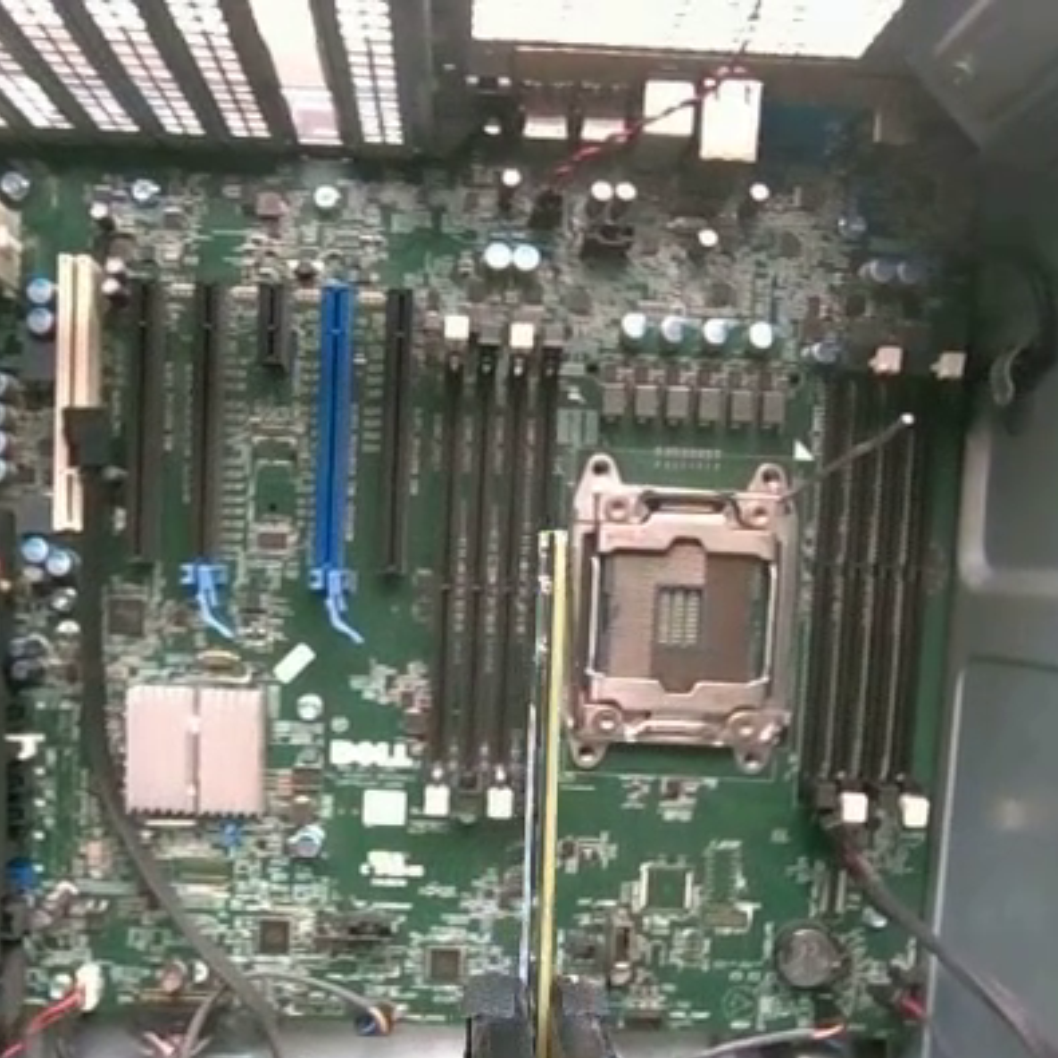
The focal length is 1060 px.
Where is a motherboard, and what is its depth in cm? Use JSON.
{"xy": [539, 475], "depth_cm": 34.5}
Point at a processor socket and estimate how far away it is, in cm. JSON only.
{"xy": [681, 574], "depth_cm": 34.8}
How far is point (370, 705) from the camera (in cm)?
35.4
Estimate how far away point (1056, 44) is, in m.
0.25
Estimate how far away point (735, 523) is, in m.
0.35
